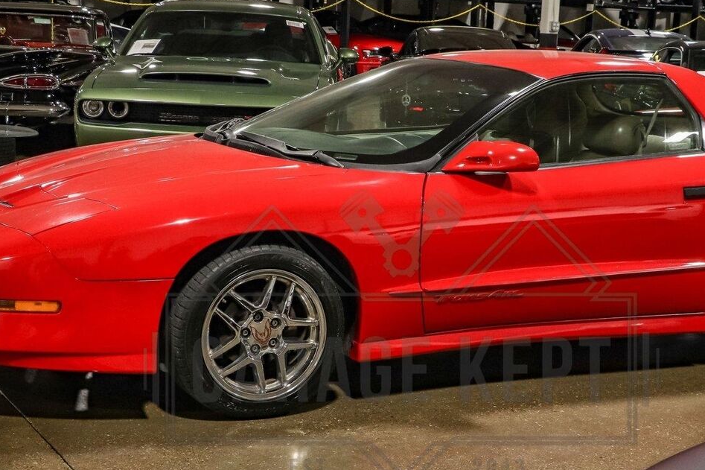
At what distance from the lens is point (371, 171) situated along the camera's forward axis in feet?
13.6

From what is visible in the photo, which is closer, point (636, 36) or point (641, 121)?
point (641, 121)

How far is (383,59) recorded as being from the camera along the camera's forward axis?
47.4 ft

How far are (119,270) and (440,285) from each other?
114 centimetres

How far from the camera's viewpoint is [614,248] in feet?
14.4

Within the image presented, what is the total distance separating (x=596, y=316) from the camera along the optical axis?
4.46 m

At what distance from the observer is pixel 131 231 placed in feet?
12.4

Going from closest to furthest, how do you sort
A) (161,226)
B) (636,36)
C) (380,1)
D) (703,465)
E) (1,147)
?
1. (703,465)
2. (161,226)
3. (1,147)
4. (636,36)
5. (380,1)

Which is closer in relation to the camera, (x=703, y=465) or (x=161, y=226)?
(x=703, y=465)

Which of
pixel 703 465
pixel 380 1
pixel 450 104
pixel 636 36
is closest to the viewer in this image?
pixel 703 465

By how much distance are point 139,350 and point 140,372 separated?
16 centimetres

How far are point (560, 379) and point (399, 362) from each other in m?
0.67

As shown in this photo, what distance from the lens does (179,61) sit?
8.16 meters

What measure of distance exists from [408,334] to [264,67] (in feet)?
14.3

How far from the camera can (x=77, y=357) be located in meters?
3.81

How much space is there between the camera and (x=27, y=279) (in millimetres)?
3701

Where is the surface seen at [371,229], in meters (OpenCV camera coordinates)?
(0.07, -0.02, 4.03)

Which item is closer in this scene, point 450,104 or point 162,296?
point 162,296

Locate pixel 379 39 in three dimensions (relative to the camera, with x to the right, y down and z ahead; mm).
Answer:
(426, -3087, 18014)

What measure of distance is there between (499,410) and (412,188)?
90 centimetres

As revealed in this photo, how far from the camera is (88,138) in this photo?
770 centimetres

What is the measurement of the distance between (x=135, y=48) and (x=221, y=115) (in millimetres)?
1254

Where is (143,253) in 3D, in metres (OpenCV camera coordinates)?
(-0.69, 0.06, 3.78)
